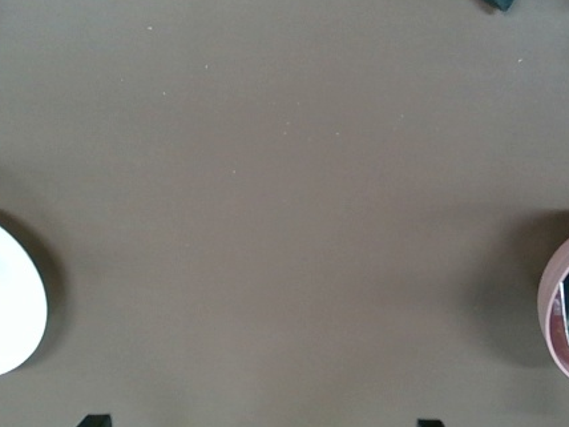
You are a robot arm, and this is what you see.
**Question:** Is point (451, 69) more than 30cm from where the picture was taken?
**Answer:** yes

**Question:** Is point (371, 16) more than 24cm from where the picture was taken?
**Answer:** yes

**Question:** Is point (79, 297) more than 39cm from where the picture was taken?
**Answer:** yes

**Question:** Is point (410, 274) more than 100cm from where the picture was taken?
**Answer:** no

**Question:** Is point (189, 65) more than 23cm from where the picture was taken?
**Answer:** yes

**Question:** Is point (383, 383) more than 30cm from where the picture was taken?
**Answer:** yes

